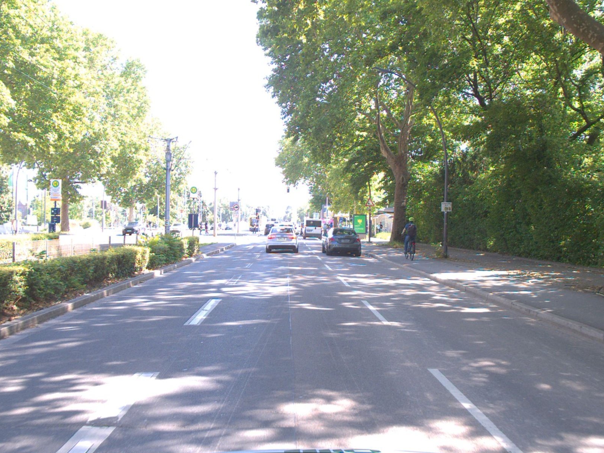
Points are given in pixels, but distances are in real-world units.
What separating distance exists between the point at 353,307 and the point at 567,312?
3.82 m

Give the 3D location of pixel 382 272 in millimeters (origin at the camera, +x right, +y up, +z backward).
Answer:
(2816, -1537, -21219)

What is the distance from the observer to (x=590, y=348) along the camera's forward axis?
837cm

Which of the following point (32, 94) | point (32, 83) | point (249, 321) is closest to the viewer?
point (249, 321)

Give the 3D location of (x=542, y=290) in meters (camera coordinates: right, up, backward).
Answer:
(5.68, -1.44, -14.45)

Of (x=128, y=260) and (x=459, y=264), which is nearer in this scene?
(x=128, y=260)

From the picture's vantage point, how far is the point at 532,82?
24.7 m

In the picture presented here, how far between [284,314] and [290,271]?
10.1 meters

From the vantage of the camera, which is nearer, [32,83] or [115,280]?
[115,280]

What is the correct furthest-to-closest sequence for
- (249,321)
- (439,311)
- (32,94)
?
(32,94)
(439,311)
(249,321)

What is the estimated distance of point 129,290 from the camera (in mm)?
14947

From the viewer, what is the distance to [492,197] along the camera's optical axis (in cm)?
3021

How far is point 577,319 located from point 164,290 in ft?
30.4

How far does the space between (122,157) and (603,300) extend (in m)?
59.2

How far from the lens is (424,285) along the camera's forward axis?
1700 cm

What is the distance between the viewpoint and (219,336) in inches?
332

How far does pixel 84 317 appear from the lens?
34.2 feet

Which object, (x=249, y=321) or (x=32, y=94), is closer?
(x=249, y=321)

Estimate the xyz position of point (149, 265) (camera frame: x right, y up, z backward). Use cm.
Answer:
(-490, -118, -1953)

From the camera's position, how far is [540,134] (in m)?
24.2

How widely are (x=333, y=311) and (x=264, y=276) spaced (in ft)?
24.6

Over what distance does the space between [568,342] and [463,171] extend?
31.1 m

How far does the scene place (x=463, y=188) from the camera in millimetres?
36996
